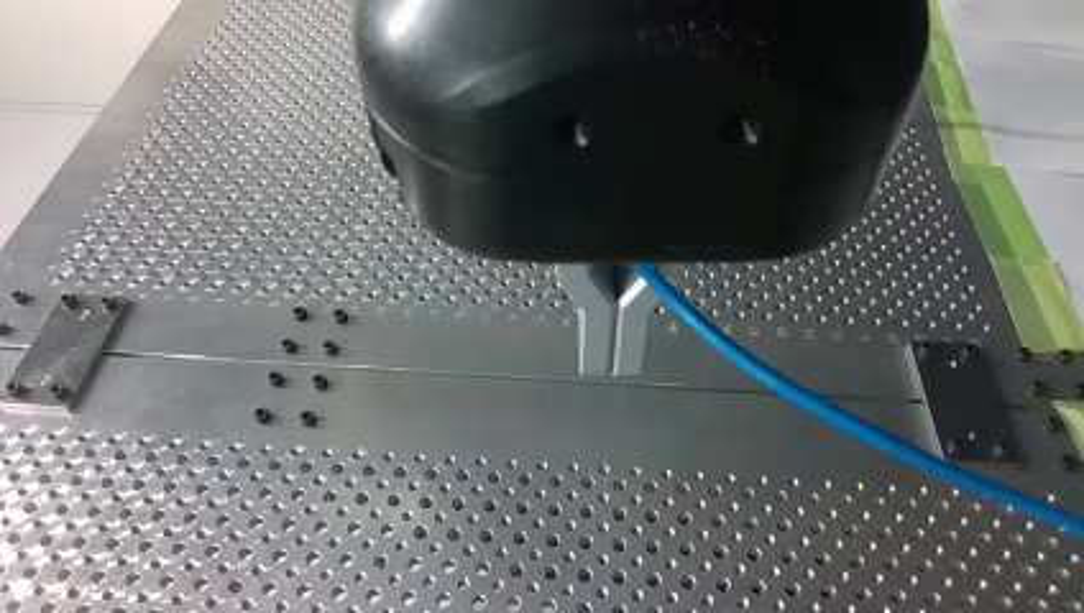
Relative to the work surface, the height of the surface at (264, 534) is 0.000 m.
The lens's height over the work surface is 0.439 m.
